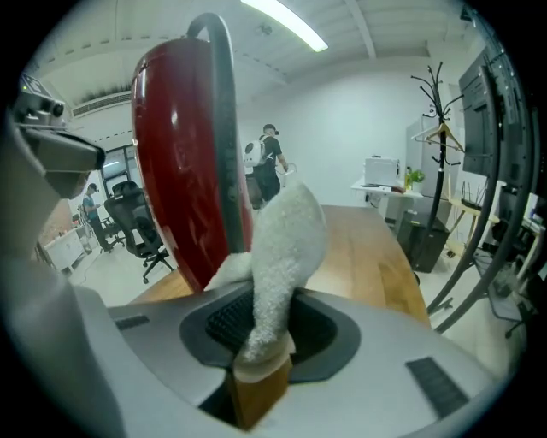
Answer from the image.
The distance between the lens and the fluffy white cloth seen at [282, 244] is 79 millimetres.
Comparing how far the surface at [298, 108] and the surface at [341, 281] are from the camera, the farther is the surface at [298, 108].
The range from the camera to the surface at [334, 276] is 250 millimetres.
A string stretched from the fluffy white cloth seen at [282, 244] to the surface at [341, 281] would measure 240 millimetres.
